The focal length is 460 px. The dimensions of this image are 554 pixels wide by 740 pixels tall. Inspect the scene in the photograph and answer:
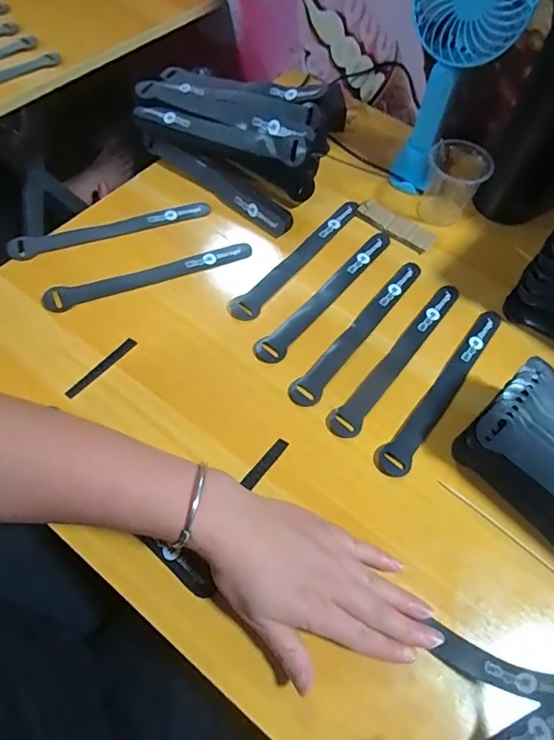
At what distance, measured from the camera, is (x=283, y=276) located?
46.7 centimetres

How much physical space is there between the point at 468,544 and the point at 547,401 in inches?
4.93

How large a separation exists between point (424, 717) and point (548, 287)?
0.367 m

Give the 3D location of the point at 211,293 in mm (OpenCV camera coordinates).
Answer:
(-63, -73, 448)

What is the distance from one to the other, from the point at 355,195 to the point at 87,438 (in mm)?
425

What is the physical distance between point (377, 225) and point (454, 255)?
0.090m

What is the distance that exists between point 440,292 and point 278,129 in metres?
0.235

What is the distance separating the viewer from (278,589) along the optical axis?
278mm

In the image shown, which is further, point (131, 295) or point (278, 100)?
point (278, 100)

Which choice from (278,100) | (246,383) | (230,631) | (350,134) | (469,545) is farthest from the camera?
(350,134)

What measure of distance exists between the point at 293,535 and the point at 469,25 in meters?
0.504

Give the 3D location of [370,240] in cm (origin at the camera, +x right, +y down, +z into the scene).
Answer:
(10.1, -13.9, 49.8)

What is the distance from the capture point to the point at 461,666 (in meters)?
0.293

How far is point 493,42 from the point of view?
459 mm

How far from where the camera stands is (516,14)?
0.438 metres

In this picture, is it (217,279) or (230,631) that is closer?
(230,631)

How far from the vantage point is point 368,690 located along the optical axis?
291mm

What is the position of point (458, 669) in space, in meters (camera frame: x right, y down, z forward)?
(0.119, 0.197, 0.294)

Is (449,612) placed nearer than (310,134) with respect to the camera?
Yes

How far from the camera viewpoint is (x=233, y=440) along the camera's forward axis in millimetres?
374

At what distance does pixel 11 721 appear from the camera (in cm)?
25.8

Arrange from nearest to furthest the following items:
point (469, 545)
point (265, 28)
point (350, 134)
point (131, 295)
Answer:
point (469, 545), point (131, 295), point (350, 134), point (265, 28)

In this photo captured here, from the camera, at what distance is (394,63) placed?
0.623m
